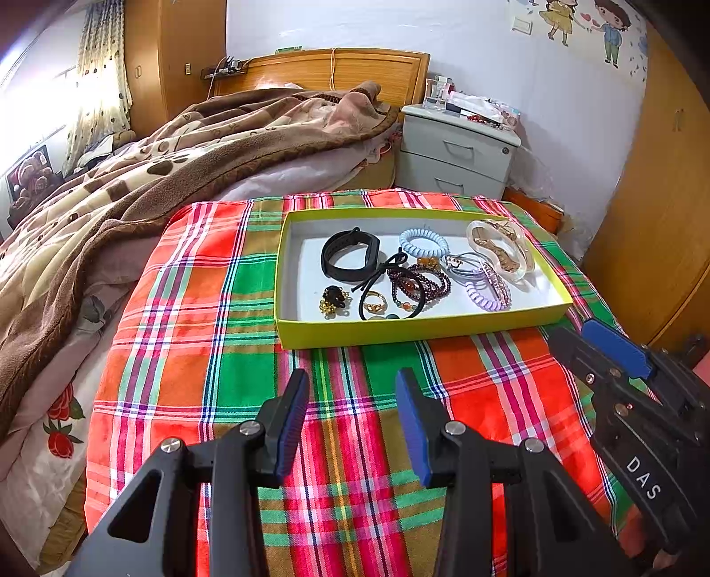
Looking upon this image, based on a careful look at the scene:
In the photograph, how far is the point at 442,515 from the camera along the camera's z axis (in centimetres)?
12.4

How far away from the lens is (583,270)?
103.0 cm

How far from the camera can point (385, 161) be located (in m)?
0.842

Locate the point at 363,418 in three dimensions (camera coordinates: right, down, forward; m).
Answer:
(0.008, 0.073, 0.166)

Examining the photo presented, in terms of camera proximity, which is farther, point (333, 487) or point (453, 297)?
point (453, 297)

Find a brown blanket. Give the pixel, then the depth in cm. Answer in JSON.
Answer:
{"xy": [155, 169], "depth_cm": 54.6}

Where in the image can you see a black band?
(351,255)

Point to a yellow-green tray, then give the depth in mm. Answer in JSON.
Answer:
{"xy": [400, 331], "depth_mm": 194}

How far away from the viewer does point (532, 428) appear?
16.0 cm

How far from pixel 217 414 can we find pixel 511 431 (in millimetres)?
209

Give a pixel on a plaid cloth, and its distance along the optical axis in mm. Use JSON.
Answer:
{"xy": [346, 422], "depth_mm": 164}

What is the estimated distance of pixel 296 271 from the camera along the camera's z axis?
0.254 meters

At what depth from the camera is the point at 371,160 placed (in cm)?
78.6

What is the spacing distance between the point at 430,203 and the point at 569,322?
0.243 m

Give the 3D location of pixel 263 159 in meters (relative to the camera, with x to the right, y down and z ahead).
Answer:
(-0.179, -0.297, 0.480)

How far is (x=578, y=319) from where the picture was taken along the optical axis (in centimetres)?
23.3

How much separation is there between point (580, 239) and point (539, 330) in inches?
52.55

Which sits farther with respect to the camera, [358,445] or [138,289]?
[138,289]

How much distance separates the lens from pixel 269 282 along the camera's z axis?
0.810 ft

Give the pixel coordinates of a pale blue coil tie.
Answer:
(424, 242)

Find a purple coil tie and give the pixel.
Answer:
[486,300]

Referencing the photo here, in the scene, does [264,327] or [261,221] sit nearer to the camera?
[264,327]

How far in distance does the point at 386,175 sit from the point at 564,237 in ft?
3.317
